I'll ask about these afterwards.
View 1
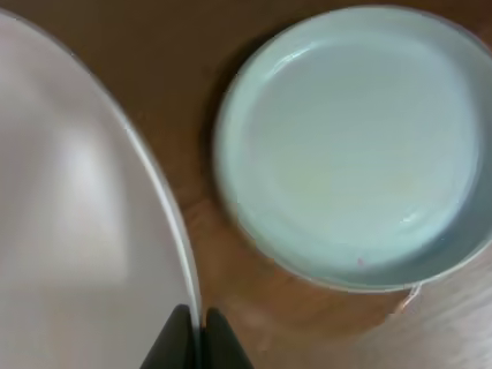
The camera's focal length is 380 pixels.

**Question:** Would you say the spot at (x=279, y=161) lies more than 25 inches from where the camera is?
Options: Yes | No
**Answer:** No

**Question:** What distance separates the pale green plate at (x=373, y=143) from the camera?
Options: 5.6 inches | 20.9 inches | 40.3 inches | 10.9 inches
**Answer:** 10.9 inches

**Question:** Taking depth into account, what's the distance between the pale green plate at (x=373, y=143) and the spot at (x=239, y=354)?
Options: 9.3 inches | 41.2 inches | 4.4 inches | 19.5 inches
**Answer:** 9.3 inches

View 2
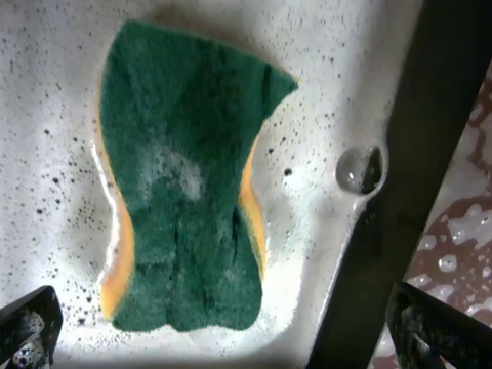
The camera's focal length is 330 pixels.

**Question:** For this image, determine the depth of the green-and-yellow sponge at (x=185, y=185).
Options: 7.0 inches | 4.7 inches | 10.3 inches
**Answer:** 4.7 inches

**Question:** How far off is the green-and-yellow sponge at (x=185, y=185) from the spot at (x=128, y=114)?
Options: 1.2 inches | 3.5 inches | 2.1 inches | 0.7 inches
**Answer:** 1.2 inches

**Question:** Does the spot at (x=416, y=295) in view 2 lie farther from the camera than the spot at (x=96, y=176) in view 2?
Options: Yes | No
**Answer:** No

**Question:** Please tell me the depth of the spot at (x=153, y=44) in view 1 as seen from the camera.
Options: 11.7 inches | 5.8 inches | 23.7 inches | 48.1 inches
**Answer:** 11.7 inches

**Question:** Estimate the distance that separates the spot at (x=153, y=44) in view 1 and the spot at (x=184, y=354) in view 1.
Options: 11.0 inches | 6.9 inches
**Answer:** 11.0 inches

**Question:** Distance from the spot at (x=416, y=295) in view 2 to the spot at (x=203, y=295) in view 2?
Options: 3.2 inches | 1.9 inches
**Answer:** 3.2 inches

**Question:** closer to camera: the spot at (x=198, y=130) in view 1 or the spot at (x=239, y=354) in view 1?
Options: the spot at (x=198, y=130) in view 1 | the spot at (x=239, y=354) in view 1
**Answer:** the spot at (x=239, y=354) in view 1

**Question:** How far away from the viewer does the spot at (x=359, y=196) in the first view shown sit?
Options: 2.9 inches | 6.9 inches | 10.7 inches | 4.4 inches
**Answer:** 10.7 inches

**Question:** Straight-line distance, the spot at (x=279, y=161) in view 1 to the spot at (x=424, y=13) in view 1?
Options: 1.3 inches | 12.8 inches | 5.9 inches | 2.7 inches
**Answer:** 5.9 inches

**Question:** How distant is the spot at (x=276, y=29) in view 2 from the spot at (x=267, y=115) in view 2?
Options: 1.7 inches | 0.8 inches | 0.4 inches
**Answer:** 1.7 inches

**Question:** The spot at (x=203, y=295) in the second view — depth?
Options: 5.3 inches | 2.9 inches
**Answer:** 5.3 inches

